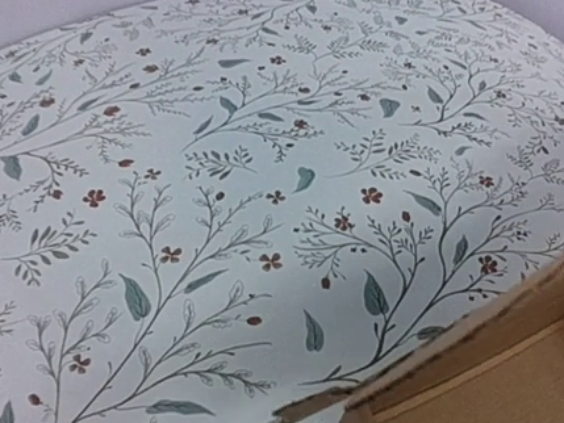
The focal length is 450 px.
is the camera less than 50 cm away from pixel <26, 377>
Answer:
yes
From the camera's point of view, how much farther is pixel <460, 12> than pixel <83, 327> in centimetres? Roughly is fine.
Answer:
~37 cm
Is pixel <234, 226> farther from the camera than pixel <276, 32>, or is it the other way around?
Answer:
pixel <276, 32>
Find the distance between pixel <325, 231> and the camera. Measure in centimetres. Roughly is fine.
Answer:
~29 cm
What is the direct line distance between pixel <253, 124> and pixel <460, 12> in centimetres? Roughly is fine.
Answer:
~45 cm
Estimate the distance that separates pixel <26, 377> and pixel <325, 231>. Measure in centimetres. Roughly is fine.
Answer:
~21 cm
